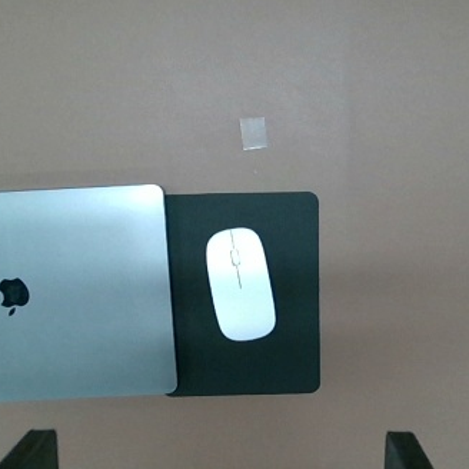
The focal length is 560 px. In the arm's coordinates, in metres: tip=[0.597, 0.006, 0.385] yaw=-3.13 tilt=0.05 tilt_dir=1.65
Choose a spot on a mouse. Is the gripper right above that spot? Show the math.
Mouse: pixel (240, 285)
Spot straight below the gripper: (246, 245)
Offset right in the image ≈ -0.005 m
Offset up in the image ≈ -0.036 m
Image right, in the arm's axes = (cos(yaw), sin(yaw)) = (cos(-3.13), sin(-3.13)) = (-1.000, -0.012)
Image up, in the arm's axes = (-sin(yaw), cos(yaw)) = (0.012, -1.000)
Move = offset right * image right + offset up * image up = -0.005 * (-1.000, -0.012) + (-0.036) * (0.012, -1.000) = (0.005, 0.036) m
Goal = tip + move = (0.597, 0.006) + (0.005, 0.036) = (0.602, 0.042) m
Distance to move = sqrt(0.005^2 + 0.036^2) = 0.036 m
Lined up (within 0.02 m)? 0.036 >= 0.02, so no
